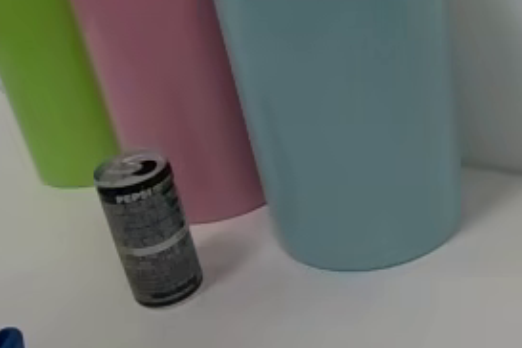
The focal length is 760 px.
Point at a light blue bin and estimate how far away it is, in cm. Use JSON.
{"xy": [341, 62], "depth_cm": 46.5}
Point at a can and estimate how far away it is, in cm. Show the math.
Position in the image: (146, 220)
Opposite edges: (126, 155), (175, 302)
Apparent span = sqrt((175 - 126)**2 + (302 - 155)**2) = 155 px
True span ~ 10.9 cm
Depth = focal length * true span / apparent span = 760 * 10.9 / 155 = 53.4 cm
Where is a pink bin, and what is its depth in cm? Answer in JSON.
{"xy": [150, 29], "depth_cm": 56.0}
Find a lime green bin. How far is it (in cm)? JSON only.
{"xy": [25, 20], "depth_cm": 66.2}
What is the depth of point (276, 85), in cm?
48.7
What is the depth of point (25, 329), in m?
0.543
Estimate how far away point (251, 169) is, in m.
0.626
